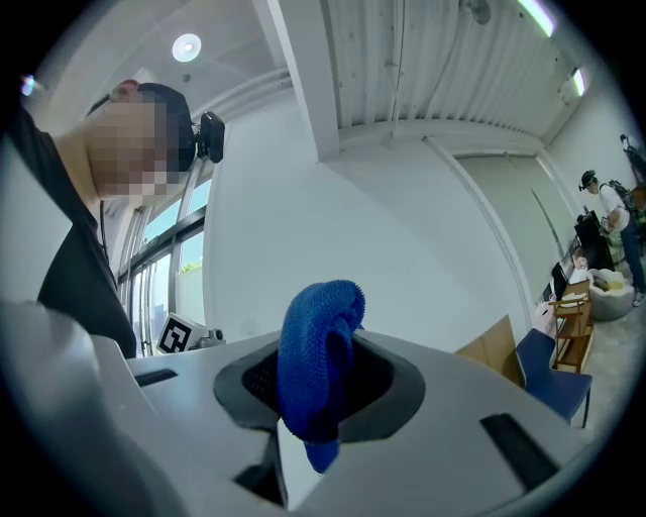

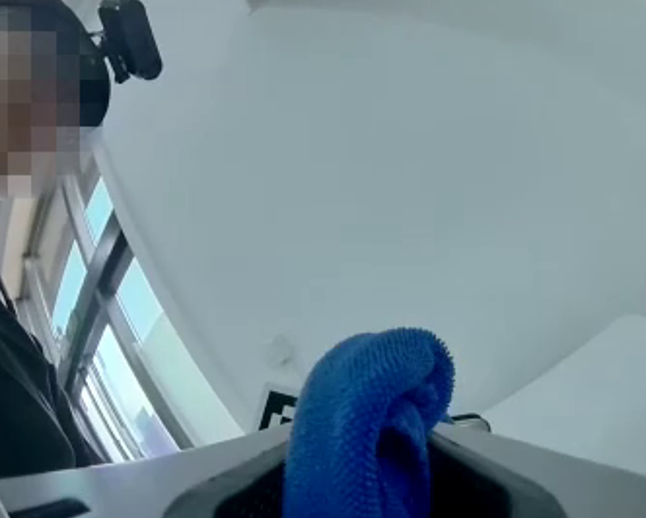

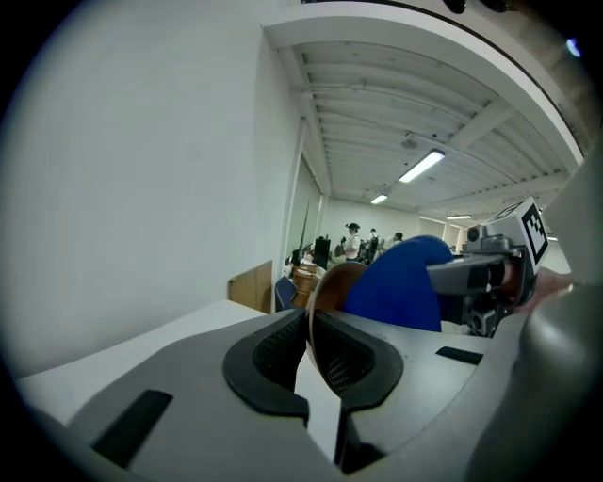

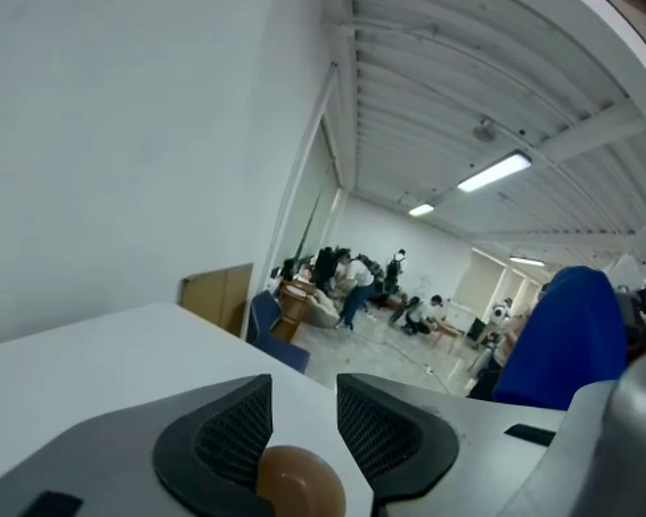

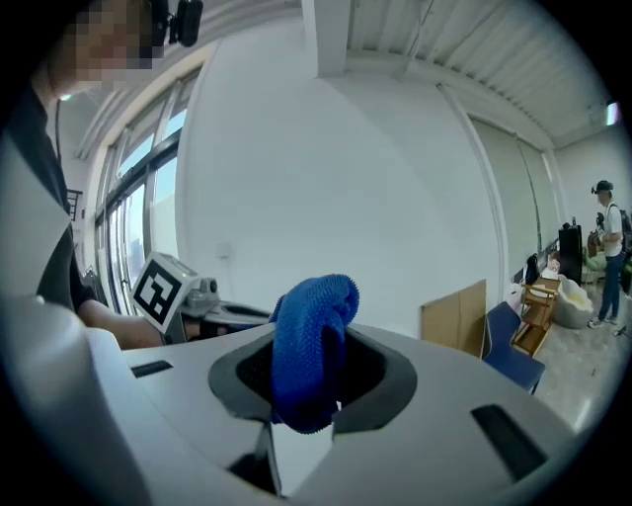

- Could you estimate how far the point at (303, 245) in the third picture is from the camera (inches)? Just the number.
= 149.1
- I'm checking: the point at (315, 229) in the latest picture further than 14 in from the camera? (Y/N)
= Y
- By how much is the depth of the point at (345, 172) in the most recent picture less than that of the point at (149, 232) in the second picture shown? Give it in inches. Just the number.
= 21.2
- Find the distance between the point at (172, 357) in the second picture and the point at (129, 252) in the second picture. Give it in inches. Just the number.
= 30.3
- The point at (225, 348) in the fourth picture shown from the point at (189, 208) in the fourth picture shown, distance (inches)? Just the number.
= 21.0
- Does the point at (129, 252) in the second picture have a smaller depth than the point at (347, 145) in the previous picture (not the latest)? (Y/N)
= Y
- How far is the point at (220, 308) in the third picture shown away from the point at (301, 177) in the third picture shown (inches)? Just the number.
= 99.2
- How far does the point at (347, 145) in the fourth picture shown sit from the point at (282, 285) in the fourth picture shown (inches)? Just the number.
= 93.5
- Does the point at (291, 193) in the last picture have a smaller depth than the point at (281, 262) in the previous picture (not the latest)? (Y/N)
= Y
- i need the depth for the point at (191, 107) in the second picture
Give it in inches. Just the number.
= 46.3
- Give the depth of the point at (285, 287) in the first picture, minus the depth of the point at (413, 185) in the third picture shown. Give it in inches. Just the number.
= -84.7
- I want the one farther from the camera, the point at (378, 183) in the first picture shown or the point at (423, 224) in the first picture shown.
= point at (378, 183) in the first picture shown
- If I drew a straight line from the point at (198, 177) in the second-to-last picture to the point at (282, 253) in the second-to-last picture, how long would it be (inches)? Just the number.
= 78.6
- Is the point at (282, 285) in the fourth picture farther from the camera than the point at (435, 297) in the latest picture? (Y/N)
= Y
